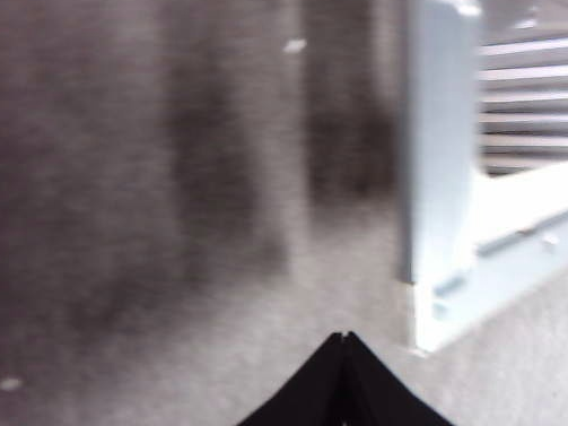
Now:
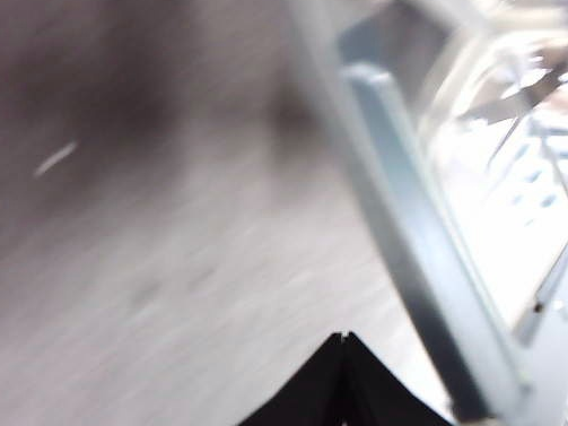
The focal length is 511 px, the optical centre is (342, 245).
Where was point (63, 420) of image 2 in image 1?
[305, 299]
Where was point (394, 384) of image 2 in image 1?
on the gripper
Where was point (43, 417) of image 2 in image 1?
[291, 292]
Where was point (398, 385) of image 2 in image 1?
on the gripper
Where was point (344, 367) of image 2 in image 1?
on the gripper
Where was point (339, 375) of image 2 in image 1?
on the gripper
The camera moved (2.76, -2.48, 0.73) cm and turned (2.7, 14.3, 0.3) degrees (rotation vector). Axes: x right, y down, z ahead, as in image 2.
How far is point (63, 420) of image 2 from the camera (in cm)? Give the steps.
Same point in image 1: (305, 299)
Lens distortion: small
Without the rotation = (305, 299) rotated by (-2.7, -14.3, -0.3) degrees = (171, 328)
Disparity in x = 171 - 63 = 108 px
Pixels from centre = 171 - 342 = -171 px
Depth = (focal length * move right - pixels from centre * move ahead) / disparity = (511 * 2.76 - (-171) * 0.73) / 108 = (1410.36 - (-124.83)) / 108 = 1535.19 / 108 = 14.2 cm
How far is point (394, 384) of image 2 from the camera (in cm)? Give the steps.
Same point in image 1: it moves with the camera, so can't triangulate
Depth ≈ 10.0 cm
